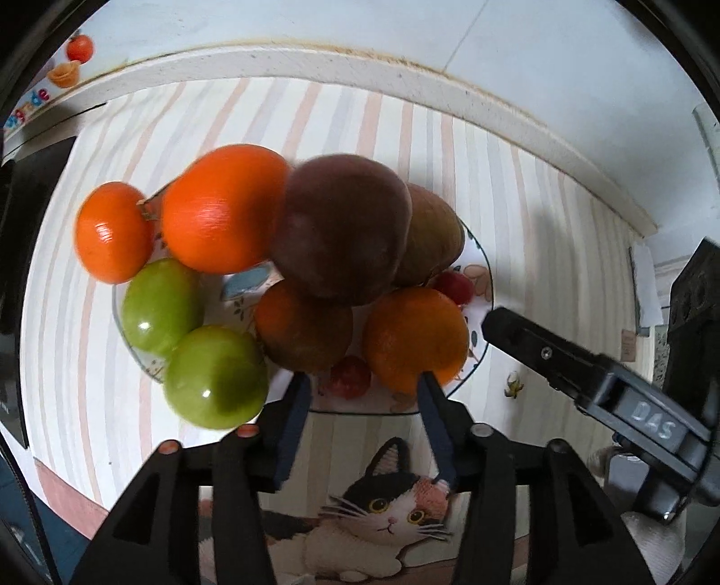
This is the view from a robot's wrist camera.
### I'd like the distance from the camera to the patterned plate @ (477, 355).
7.3 inches

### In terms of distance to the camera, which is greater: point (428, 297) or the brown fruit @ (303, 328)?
Point (428, 297)

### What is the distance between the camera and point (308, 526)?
6.6 inches

